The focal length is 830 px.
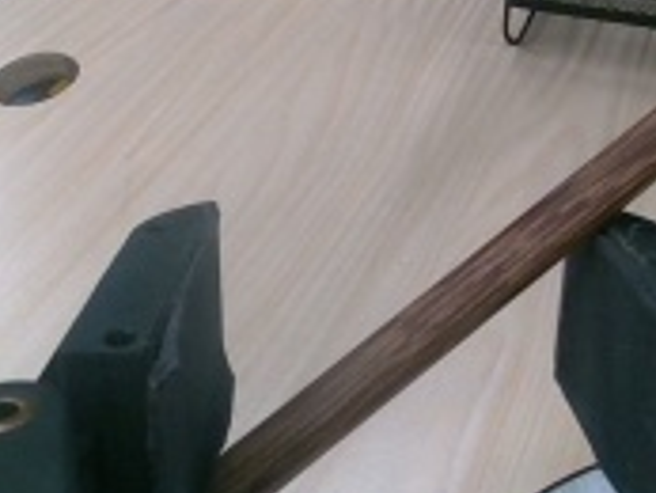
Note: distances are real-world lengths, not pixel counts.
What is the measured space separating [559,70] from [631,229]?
0.333 metres

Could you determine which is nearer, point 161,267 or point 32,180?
point 161,267

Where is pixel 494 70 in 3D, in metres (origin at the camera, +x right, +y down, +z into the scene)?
(0.083, -0.088, 0.408)

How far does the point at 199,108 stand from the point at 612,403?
0.343 metres

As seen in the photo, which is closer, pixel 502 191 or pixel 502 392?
pixel 502 392

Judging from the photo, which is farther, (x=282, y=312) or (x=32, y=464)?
(x=282, y=312)

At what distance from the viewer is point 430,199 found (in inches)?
13.67

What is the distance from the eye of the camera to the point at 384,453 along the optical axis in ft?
0.878

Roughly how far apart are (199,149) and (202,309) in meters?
0.303

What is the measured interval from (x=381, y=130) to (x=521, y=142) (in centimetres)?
6.4

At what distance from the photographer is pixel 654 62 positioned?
15.83 inches

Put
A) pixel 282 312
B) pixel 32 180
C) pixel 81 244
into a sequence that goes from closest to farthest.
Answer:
pixel 282 312
pixel 81 244
pixel 32 180

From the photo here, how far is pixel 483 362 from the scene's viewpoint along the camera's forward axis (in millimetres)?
289

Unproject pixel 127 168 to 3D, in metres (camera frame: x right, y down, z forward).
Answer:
(-0.093, -0.036, 0.378)

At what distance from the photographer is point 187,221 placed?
0.096 meters

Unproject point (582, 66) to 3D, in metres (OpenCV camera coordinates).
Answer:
(0.125, -0.089, 0.404)

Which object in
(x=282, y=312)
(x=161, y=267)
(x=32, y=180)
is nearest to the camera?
(x=161, y=267)

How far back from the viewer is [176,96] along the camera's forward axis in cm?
41.5

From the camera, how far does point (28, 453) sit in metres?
0.062

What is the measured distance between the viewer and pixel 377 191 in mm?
354

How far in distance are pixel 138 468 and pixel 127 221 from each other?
291 millimetres

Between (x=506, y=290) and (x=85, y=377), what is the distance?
4.4 centimetres

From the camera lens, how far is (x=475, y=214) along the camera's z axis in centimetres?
33.9
